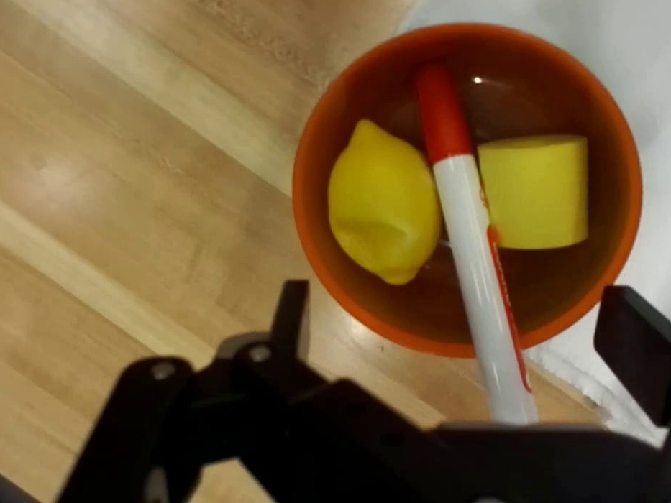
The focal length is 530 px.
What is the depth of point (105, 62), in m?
0.262
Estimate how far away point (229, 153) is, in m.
0.264
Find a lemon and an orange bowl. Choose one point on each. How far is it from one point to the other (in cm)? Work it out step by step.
Lemon: at (383, 203), depth ~ 19.4 cm
Orange bowl: at (530, 92), depth ~ 20.6 cm
Offset across the image ~ 7.3 cm
Depth offset = 20.6 - 19.4 = 1.2 cm
Distance = sqrt(offset across the image**2 + depth offset**2) = sqrt(7.3**2 + 1.2**2) = 7.4 cm
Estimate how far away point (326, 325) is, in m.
0.284
